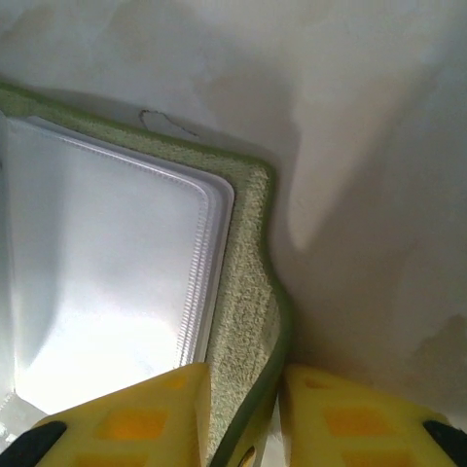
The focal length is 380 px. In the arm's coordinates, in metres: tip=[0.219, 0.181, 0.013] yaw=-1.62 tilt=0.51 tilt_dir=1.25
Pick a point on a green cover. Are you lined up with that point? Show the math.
Green cover: at (250, 331)
Spot straight below the gripper: (250, 376)
Offset right in the image ≈ -0.001 m
Offset up in the image ≈ 0.013 m
Image right, in the arm's axes = (cos(yaw), sin(yaw)) = (cos(-1.62), sin(-1.62)) = (-0.049, -0.999)
Image up, in the arm's axes = (-sin(yaw), cos(yaw)) = (0.999, -0.049)
Move = offset right × image right + offset up × image up = -0.001 × (-0.049, -0.999) + 0.013 × (0.999, -0.049) = (0.013, 0.000) m
New position = tip + move = (0.219, 0.181) + (0.013, 0.000) = (0.232, 0.181) m
Distance to move = √(0.013² + 0.000²) = 0.013 m
Lined up (within 0.02 m)? 0.013 < 0.02, so yes
